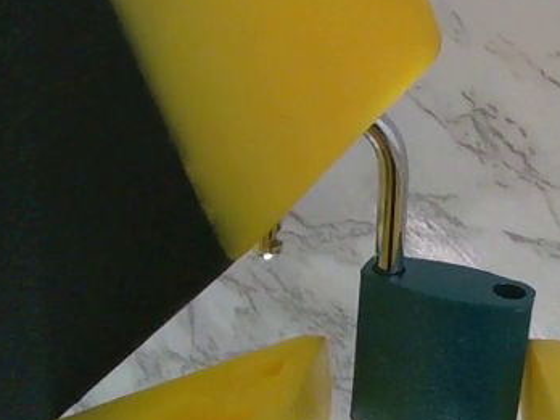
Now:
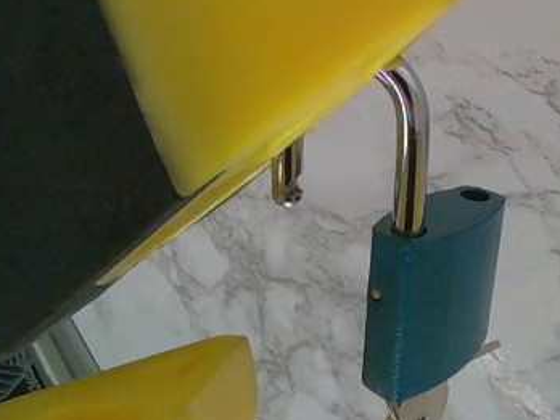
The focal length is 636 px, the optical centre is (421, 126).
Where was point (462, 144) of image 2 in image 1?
[481, 163]
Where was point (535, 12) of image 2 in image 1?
out of view
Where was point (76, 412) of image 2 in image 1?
on the gripper
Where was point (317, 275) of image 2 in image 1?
[267, 280]
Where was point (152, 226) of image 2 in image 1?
on the gripper
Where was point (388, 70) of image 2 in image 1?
moved
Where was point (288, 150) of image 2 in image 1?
moved
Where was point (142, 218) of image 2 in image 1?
on the gripper
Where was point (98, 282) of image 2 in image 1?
on the gripper
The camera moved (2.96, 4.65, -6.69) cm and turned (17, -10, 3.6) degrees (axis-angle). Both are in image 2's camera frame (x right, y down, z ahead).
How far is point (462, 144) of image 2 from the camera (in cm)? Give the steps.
Match in image 1: (481, 163)
Lens distortion: small
With the camera's turn undone = (481, 163) rotated by (-17, 10, -3.6) degrees = (613, 359)
Disparity in y = 359 - 144 = 215 px
Pixels from centre = 359 - 126 = 233 px
Depth = (focal length * move down - pixels from centre * move ahead) / disparity = (636 * 4.65 - 233 * (-6.69)) / 215 = (2957.4 - (-1558.77)) / 215 = 4516.17 / 215 = 21.0 cm
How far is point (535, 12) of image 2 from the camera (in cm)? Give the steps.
Match in image 1: out of view, so can't triangulate
Depth ≈ 20.0 cm
